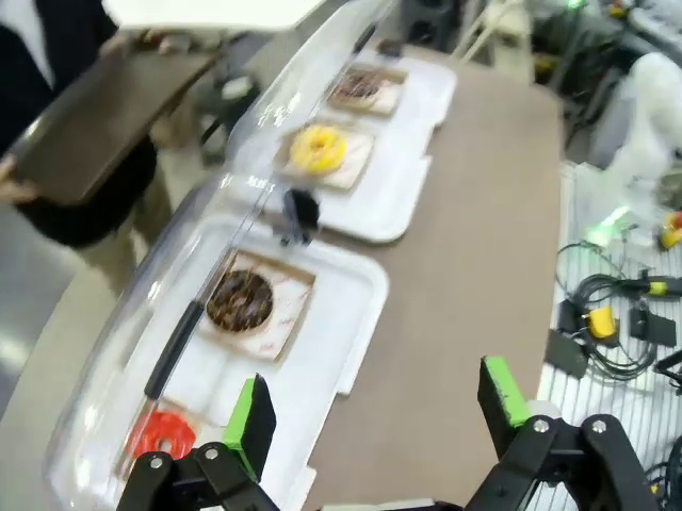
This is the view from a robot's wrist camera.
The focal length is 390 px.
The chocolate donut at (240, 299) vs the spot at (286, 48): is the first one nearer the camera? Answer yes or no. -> Yes
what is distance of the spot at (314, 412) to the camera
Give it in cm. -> 45.1
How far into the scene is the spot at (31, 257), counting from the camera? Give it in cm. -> 161.4
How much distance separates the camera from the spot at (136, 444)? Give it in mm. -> 388
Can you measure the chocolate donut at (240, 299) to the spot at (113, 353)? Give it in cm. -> 19.4
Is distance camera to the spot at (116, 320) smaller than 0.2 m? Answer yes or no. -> No
